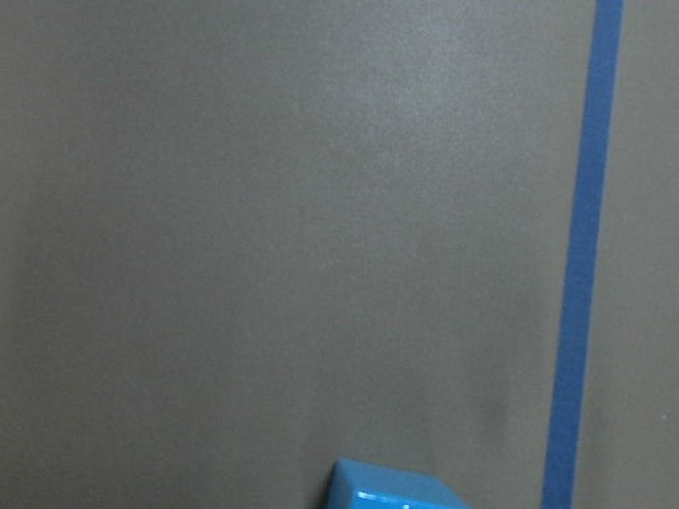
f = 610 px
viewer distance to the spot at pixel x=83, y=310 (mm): 184
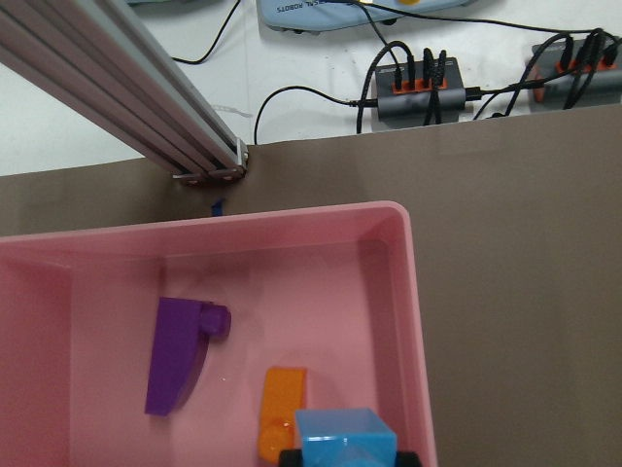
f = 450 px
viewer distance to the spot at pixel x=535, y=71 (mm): 497
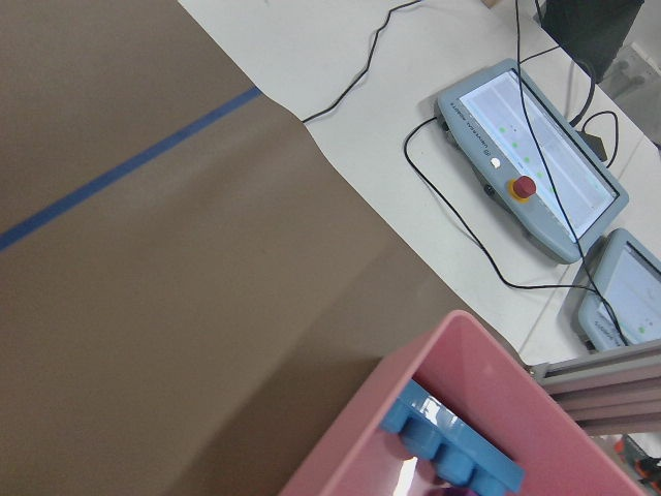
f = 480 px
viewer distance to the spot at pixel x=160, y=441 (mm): 319
